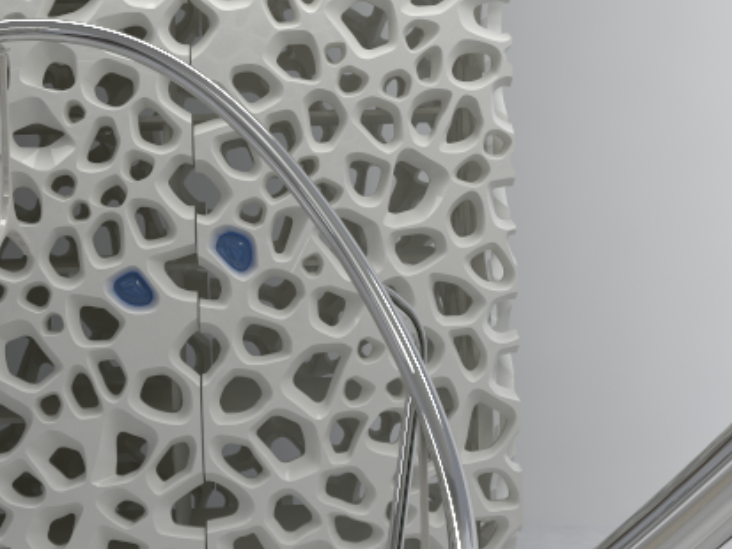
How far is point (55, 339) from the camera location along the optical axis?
15.9 feet

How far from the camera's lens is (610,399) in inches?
287

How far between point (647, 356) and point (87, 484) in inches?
128

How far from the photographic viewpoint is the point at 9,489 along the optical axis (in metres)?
4.90

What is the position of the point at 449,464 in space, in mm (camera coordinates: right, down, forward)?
(175, 403, 3350)

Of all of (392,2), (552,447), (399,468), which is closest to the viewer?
(399,468)

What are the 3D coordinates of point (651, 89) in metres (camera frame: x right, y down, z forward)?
(1.30, -0.84, 7.23)

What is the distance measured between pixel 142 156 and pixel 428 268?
37.6 inches

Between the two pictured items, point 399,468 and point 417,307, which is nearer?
point 399,468

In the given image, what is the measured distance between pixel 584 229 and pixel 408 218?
2.47 m

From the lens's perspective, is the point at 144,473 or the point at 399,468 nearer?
the point at 399,468

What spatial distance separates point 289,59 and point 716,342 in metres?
2.59

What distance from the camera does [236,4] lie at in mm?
4850

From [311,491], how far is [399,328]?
4.80ft

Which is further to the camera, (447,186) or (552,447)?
(552,447)

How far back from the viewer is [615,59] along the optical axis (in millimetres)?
7213

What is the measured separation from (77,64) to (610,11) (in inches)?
125

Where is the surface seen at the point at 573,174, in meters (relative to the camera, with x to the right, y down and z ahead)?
(0.94, -0.46, 7.23)

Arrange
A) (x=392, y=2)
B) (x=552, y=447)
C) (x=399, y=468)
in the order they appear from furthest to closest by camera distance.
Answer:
1. (x=552, y=447)
2. (x=392, y=2)
3. (x=399, y=468)

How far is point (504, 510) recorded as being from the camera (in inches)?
196

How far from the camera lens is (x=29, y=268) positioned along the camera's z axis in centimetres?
486

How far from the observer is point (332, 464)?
494 cm

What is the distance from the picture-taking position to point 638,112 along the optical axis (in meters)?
7.23
